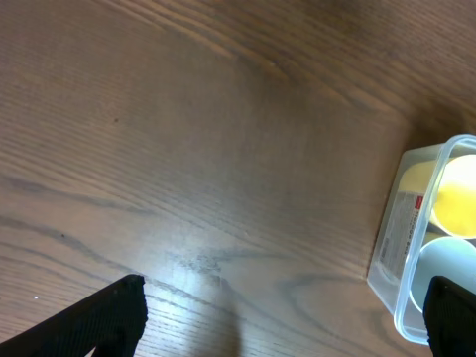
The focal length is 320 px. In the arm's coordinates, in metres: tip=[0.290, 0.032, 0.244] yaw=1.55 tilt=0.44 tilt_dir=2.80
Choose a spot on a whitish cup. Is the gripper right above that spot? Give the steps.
Whitish cup: pixel (451, 259)
Going straight down, the gripper lands at: (246, 200)
Gap right in the image ≈ 0.187 m
Gap up in the image ≈ -0.049 m
Image right, in the arm's axes = (cos(yaw), sin(yaw)) = (cos(1.55), sin(1.55)) = (0.021, 1.000)
Image up, in the arm's axes = (-sin(yaw), cos(yaw)) = (-1.000, 0.021)
Move = gap right × image right + gap up × image up = 0.187 × (0.021, 1.000) + (-0.049) × (-1.000, 0.021) = (0.053, 0.186) m
Goal = tip + move = (0.290, 0.032) + (0.053, 0.186) = (0.343, 0.218) m
Length of the move = √(0.053² + 0.186²) = 0.193 m
Lined up (within 0.02 m)? 0.193 ≥ 0.02, so no
